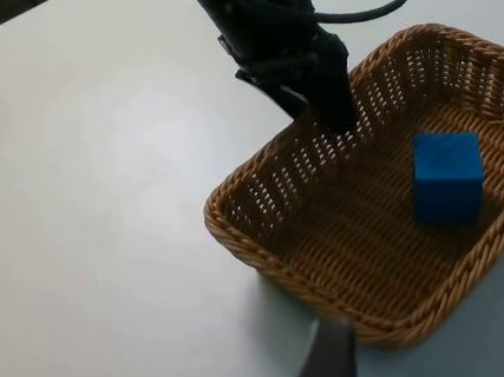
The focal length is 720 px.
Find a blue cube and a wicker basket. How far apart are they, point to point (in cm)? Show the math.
Blue cube: pixel (447, 159), depth ~ 53.8 cm
Wicker basket: pixel (314, 212), depth ~ 58.6 cm
Difference in the image plane ~ 10.8 cm
Depth difference = 58.6 - 53.8 = 4.8 cm
Straight-line distance = sqrt(difference in the image plane**2 + depth difference**2) = sqrt(10.8**2 + 4.8**2) = 11.8 cm
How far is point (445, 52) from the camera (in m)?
0.649
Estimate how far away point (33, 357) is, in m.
0.529
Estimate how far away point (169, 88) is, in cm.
72.6
